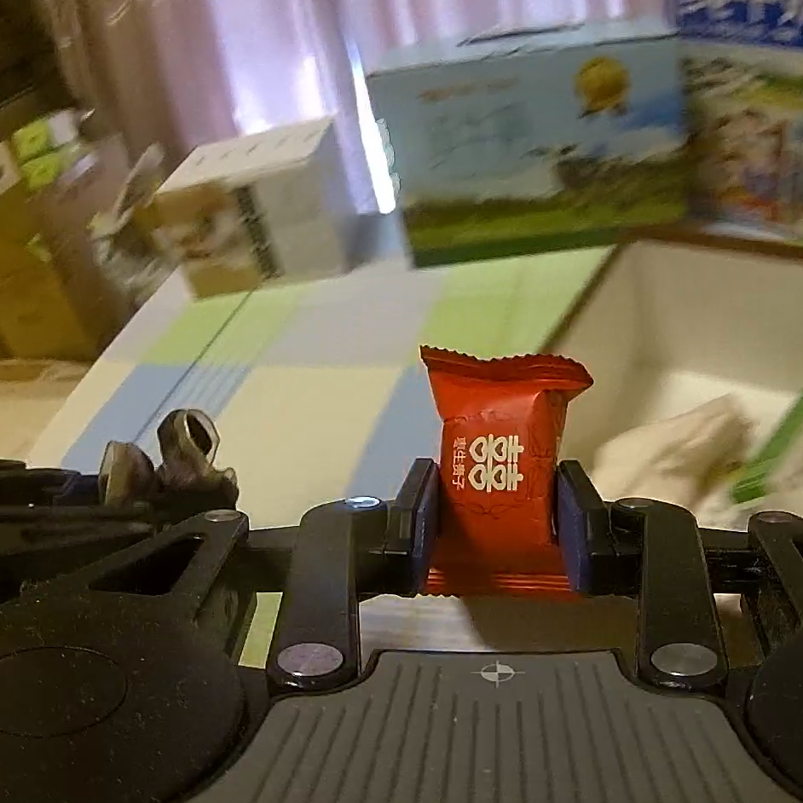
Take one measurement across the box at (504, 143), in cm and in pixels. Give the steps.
Physical span ≈ 27.0 cm
Opposite edges: (388, 157), (685, 122)
Span in the image = √((685 - 388)² + (157 - 122)²) = 299 px
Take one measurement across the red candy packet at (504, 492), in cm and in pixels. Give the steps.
Physical span ≈ 5.2 cm
Opposite edges: (504, 593), (506, 358)
Span in the image = √((506 - 504)² + (593 - 358)²) = 235 px
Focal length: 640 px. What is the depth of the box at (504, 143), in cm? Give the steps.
Distance from the camera = focal length · physical span / span in the image = 640 · 27.0 / 299 = 57.8 cm
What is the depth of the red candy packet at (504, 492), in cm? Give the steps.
Distance from the camera = focal length · physical span / span in the image = 640 · 5.2 / 235 = 14.2 cm
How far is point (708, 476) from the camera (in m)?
0.335
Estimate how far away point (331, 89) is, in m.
1.492
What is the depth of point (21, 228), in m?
1.000
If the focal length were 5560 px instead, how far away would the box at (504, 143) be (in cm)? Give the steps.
Distance from the camera = focal length · physical span / span in the image = 5560 · 27.0 / 299 = 502.1 cm
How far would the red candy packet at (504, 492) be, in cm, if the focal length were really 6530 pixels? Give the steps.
Distance from the camera = focal length · physical span / span in the image = 6530 · 5.2 / 235 = 144.5 cm
